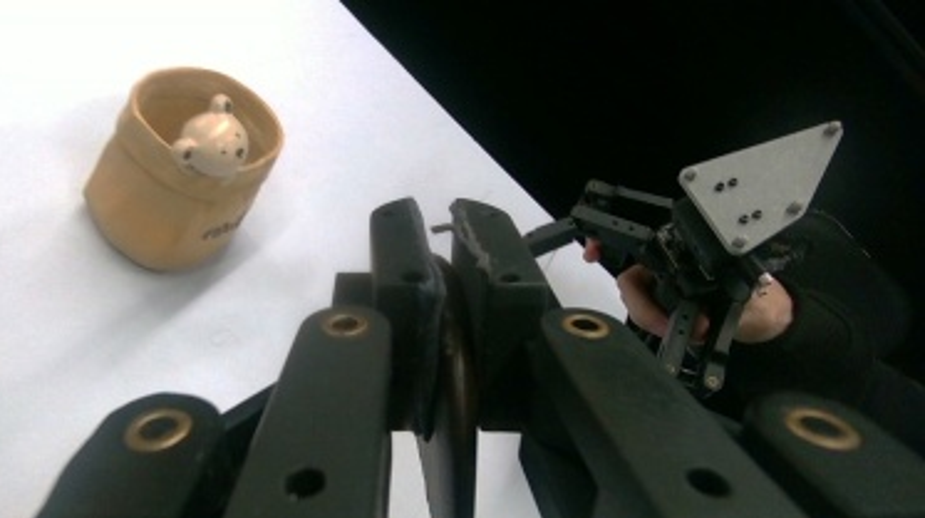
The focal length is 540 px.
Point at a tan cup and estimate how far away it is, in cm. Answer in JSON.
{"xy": [182, 169], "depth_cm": 23.5}
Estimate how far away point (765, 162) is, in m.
0.271
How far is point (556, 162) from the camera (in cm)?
118.8
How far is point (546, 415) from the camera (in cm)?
8.2
